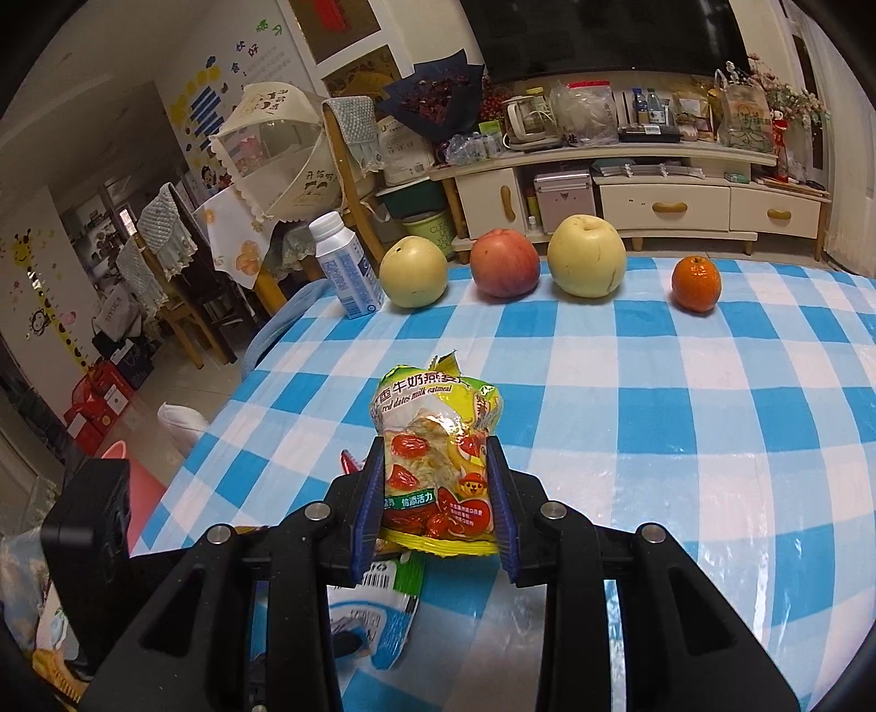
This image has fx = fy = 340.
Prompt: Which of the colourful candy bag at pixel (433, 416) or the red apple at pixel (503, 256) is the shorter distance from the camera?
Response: the colourful candy bag

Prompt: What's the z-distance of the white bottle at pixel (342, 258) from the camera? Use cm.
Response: 37.3cm

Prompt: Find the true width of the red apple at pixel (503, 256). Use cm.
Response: 7.1cm

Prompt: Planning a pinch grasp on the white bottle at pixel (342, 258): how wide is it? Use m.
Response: 0.053m

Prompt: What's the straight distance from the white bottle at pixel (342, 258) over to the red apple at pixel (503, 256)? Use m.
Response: 0.187m

